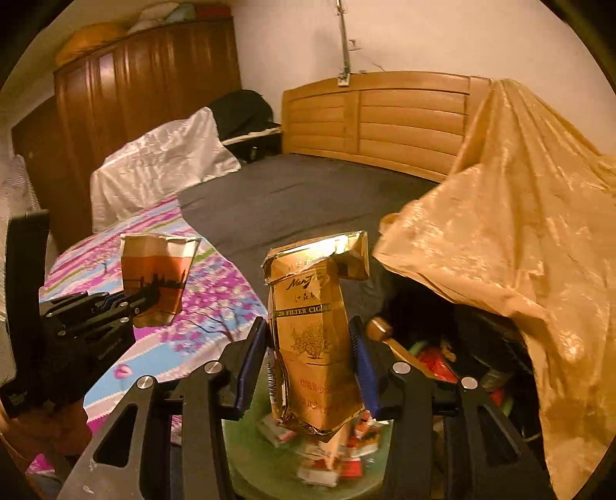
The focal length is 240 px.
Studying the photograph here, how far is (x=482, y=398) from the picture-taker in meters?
0.055

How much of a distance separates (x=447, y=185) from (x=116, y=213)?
1.953m

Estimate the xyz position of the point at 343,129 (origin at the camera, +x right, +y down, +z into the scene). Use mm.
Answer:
(208, -788, 1225)

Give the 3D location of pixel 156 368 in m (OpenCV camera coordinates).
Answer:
(-0.296, 0.207, 0.359)

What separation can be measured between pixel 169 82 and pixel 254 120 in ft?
3.487

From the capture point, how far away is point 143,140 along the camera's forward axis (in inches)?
54.65

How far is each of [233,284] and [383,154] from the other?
98.9cm

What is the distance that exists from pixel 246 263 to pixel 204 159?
1375mm

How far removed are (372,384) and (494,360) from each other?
1.659 feet

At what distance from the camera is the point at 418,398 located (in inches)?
2.41

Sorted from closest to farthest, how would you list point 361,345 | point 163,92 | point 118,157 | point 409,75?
point 361,345, point 409,75, point 118,157, point 163,92

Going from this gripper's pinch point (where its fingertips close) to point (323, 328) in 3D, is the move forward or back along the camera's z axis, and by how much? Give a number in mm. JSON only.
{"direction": "back", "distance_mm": 30}

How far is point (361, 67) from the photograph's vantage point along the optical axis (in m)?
0.956

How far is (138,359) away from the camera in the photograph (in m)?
0.373

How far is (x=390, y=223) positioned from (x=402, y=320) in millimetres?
293

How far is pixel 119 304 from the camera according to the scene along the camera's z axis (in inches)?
5.70

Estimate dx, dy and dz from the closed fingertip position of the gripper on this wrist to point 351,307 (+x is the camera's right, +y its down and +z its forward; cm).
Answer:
(8.7, 5.4, 33.8)

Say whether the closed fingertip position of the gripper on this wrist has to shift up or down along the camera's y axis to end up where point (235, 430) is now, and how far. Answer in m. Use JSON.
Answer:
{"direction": "down", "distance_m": 0.219}

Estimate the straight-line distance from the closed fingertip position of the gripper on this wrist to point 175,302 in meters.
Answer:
0.138

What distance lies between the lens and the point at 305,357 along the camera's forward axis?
0.333 ft

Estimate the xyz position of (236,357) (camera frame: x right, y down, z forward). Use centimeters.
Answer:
(-2.9, 3.9, 8.9)

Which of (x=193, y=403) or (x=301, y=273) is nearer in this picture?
(x=193, y=403)

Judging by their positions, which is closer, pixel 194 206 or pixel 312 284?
pixel 312 284

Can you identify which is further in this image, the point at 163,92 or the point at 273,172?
the point at 163,92

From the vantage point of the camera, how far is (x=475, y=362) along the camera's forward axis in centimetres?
37.6

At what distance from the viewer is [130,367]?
35.3 cm

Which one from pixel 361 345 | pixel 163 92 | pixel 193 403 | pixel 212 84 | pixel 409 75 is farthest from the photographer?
pixel 212 84
